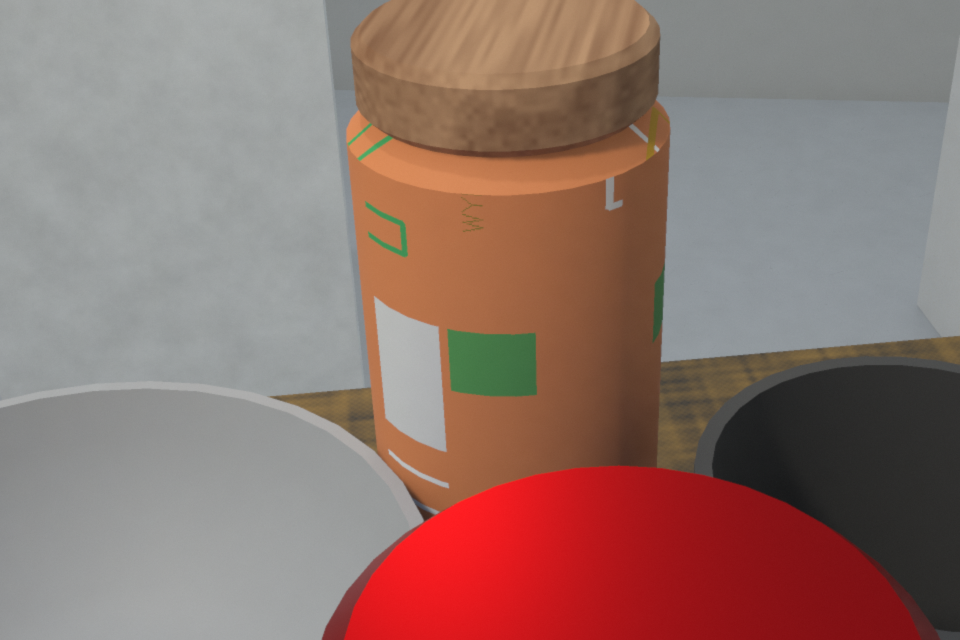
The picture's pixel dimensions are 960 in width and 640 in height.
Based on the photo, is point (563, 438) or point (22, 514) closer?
point (563, 438)

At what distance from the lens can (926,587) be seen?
274 millimetres

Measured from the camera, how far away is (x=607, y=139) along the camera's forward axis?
0.747 feet

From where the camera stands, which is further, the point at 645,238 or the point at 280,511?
the point at 280,511

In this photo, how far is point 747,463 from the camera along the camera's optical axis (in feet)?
0.819

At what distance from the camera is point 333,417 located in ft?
1.250

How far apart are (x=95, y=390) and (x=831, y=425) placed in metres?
0.163

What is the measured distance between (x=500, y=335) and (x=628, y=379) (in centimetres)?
3.1

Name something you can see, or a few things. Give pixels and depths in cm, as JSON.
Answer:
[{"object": "jar", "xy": [509, 237], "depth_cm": 22.5}]

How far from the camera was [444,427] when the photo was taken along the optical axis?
0.251 m

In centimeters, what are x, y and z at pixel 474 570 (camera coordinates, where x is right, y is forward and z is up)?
(-0.1, 16.0, -3.1)

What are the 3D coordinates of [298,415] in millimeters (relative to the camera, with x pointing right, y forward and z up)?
(-40, 287, -21)

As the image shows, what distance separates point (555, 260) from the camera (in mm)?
229

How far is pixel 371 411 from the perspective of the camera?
38.3cm

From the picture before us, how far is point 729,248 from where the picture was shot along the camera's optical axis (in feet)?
7.736

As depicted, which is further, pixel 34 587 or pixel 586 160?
pixel 34 587

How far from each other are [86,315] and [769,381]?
52.80 inches

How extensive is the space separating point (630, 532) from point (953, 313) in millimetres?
1991
